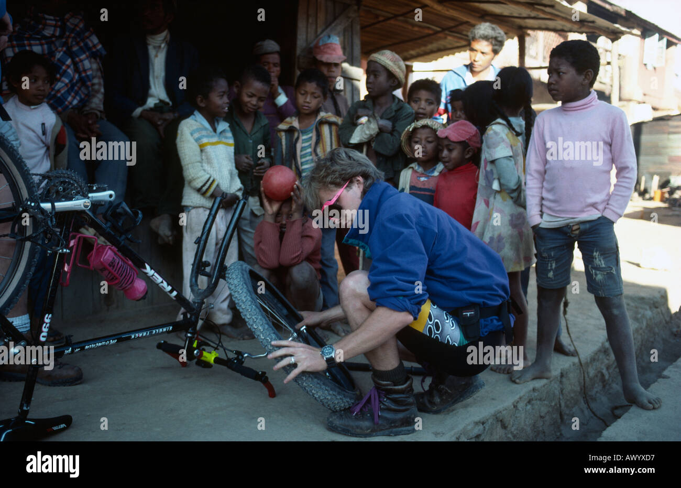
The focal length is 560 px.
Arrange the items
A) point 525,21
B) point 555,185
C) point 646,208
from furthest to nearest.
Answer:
1. point 646,208
2. point 525,21
3. point 555,185

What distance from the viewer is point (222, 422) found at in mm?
2414

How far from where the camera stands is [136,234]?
4.36 m

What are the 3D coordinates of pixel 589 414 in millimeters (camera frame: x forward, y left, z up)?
(3693, -1629, -1116)

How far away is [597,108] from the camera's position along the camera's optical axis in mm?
3002

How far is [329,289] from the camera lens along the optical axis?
4117 mm

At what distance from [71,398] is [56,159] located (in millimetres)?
1558

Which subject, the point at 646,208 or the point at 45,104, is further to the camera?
the point at 646,208

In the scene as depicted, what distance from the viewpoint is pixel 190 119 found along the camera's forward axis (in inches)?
149

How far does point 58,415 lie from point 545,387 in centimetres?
249

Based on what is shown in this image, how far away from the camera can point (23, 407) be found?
2.21 m

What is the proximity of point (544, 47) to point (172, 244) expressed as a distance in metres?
14.5

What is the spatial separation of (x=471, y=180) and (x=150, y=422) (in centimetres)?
230

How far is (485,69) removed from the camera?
4.95m

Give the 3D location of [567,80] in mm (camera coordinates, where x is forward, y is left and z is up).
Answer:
(2977, -1200, 861)

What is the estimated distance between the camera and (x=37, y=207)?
2.30 meters

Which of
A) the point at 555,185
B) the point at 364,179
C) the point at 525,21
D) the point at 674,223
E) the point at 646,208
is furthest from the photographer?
the point at 646,208

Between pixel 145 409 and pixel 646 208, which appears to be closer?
pixel 145 409

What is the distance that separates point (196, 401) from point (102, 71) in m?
2.80

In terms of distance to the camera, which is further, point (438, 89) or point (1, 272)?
point (438, 89)

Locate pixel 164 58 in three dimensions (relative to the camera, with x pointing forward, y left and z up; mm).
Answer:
(4262, 1333, 1402)

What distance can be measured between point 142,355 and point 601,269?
2.68 meters

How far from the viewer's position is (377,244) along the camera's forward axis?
7.45 feet
